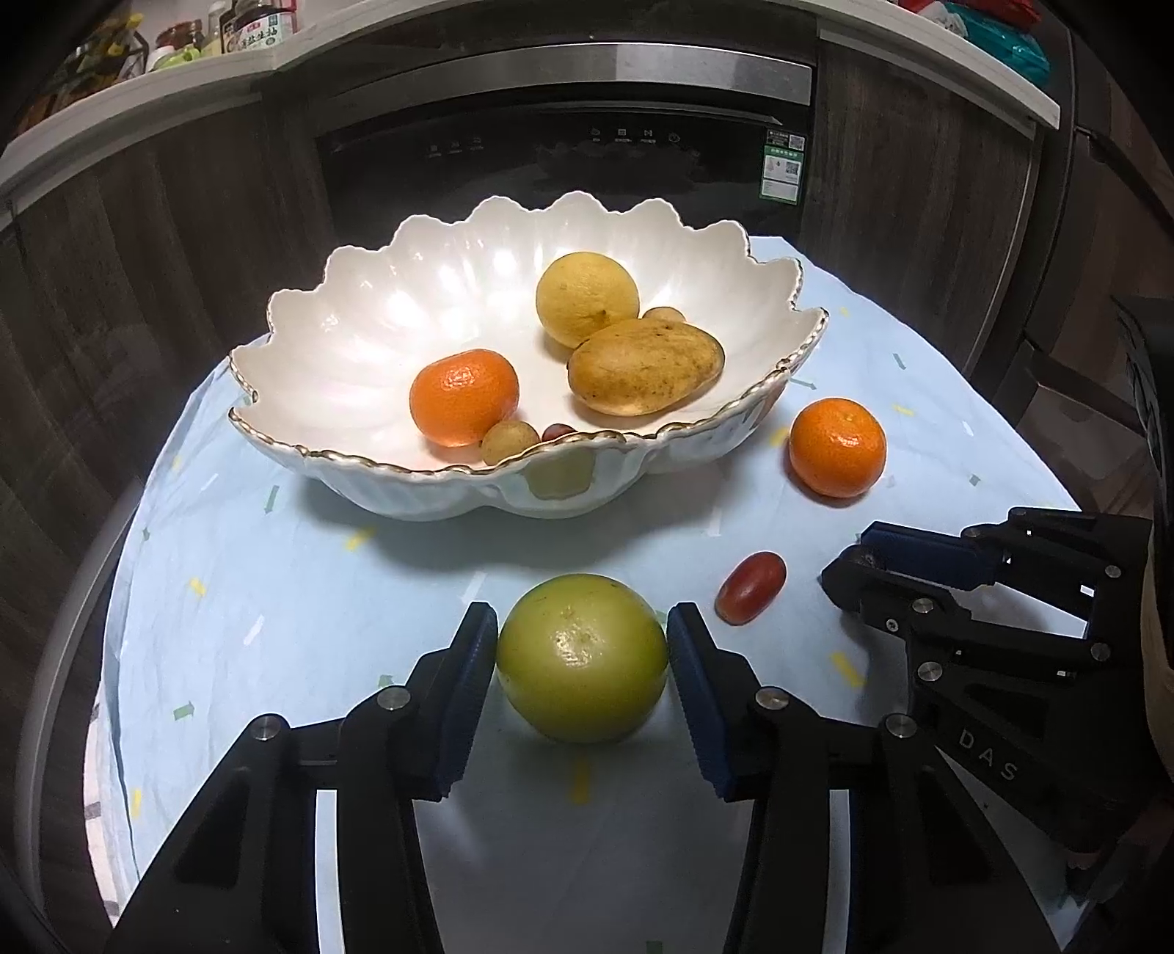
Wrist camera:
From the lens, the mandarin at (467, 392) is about 0.168 meters away.
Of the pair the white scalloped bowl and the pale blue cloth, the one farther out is the white scalloped bowl.
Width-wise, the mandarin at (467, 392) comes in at 0.045 meters.
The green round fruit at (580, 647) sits 0.100 meters from the camera.
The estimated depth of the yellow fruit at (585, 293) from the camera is 0.200 meters.
